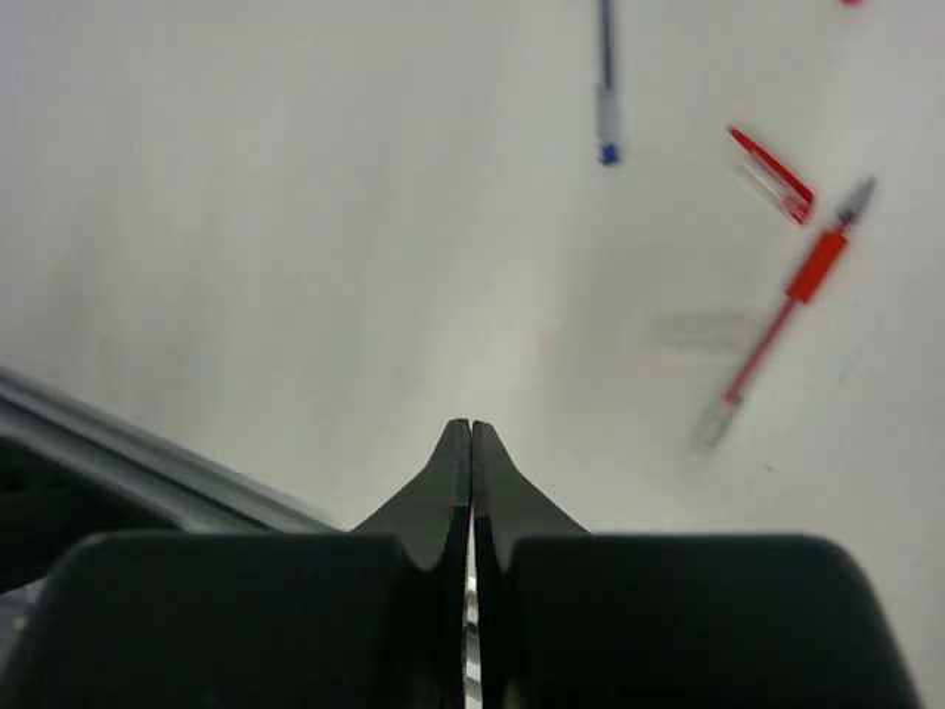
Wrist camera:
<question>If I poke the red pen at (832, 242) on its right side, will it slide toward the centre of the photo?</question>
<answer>Yes.</answer>
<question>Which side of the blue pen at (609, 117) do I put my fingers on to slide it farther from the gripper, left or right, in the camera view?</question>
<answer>Left.</answer>
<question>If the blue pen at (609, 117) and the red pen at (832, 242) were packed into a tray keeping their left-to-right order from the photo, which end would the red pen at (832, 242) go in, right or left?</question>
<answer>Right.</answer>
